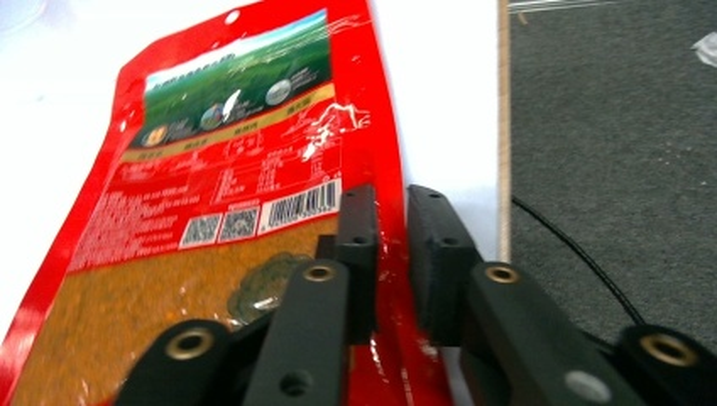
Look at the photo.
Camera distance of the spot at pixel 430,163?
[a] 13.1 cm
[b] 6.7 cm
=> a
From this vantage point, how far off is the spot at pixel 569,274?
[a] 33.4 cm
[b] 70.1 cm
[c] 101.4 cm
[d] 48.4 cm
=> b
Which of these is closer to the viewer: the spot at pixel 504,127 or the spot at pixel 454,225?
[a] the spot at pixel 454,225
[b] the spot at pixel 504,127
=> a
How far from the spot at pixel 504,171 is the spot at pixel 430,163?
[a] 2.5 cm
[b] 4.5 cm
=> a
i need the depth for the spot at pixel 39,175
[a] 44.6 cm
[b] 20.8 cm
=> b
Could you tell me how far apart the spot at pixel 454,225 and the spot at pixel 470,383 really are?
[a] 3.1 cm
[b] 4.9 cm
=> a
